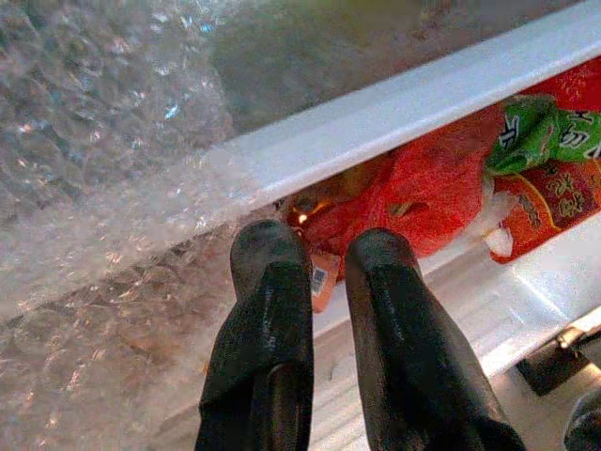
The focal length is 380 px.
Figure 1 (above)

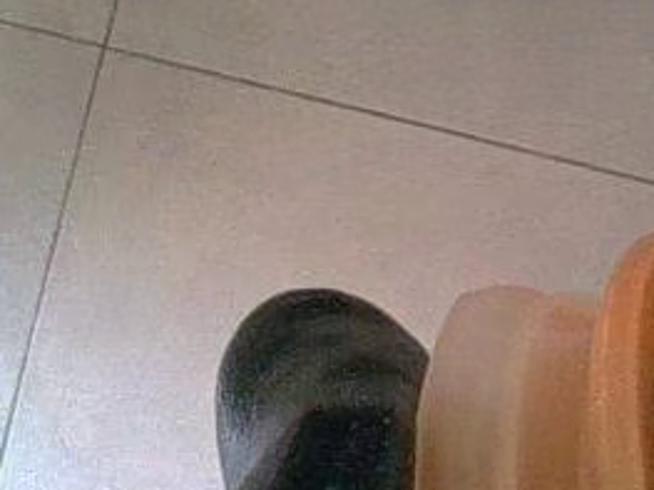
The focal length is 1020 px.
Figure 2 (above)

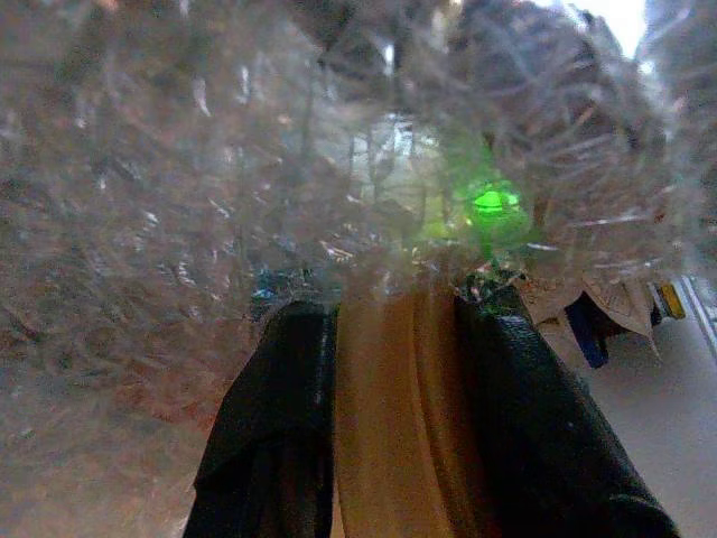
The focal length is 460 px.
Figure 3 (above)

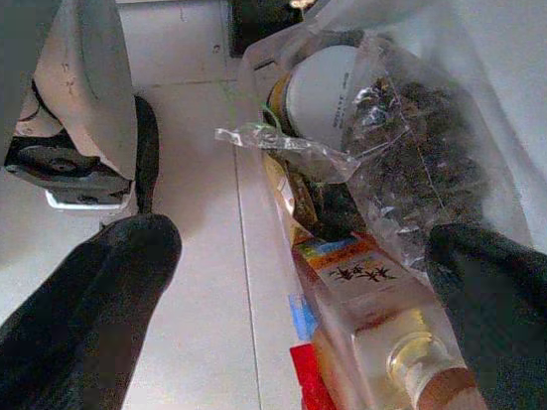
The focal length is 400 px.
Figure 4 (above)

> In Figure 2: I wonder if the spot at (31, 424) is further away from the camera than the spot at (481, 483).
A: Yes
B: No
A
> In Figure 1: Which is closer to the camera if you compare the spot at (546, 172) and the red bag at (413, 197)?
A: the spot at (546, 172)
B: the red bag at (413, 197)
B
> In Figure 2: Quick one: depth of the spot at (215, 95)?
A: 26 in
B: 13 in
A
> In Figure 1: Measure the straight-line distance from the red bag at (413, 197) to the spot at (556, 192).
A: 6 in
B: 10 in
A
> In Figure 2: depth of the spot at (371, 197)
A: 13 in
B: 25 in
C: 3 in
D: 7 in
B
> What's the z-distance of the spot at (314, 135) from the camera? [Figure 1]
6 in
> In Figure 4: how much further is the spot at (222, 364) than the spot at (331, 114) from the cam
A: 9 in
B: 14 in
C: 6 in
B
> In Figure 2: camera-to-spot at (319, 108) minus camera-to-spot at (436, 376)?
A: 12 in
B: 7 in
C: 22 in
C
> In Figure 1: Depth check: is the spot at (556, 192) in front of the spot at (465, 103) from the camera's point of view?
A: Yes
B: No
B
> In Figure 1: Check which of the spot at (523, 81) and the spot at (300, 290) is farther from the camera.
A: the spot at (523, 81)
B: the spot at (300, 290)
A
